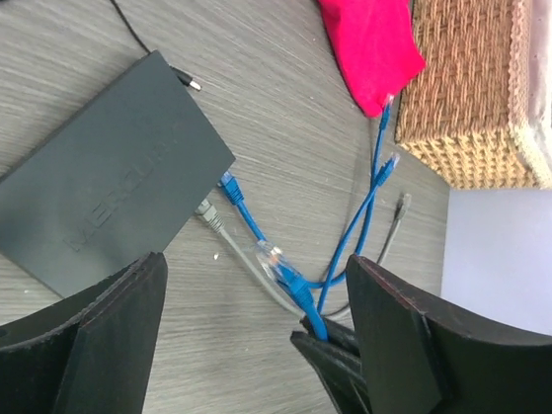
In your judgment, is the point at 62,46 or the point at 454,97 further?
the point at 454,97

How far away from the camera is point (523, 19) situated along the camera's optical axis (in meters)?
0.479

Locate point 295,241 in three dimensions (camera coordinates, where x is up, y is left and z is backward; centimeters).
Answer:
(-3.6, -2.0, -40.4)

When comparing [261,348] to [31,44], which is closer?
[31,44]

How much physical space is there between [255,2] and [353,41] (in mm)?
129

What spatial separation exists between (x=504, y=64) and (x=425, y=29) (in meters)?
0.138

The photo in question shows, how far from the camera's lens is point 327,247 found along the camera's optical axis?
1.454 feet

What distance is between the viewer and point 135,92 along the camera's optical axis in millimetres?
251

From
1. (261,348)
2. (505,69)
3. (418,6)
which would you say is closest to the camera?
(261,348)

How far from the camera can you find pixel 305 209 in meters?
0.415

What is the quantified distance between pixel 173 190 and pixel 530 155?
0.475m

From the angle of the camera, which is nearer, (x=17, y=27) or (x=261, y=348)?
(x=17, y=27)

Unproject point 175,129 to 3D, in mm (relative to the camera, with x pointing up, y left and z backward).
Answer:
(54, 71, -273)

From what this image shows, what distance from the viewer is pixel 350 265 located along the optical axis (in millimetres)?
144

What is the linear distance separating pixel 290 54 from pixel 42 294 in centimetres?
31.1

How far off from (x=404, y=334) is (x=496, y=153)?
52.6 cm

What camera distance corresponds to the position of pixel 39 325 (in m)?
0.079

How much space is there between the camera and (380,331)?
10.8cm

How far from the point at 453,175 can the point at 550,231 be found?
0.178 meters

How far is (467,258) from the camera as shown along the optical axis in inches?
27.66

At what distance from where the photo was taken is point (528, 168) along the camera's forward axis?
0.559 meters

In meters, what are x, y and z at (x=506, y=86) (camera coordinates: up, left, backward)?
(0.145, -0.276, -0.475)

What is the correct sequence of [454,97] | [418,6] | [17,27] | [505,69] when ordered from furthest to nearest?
[418,6]
[454,97]
[505,69]
[17,27]
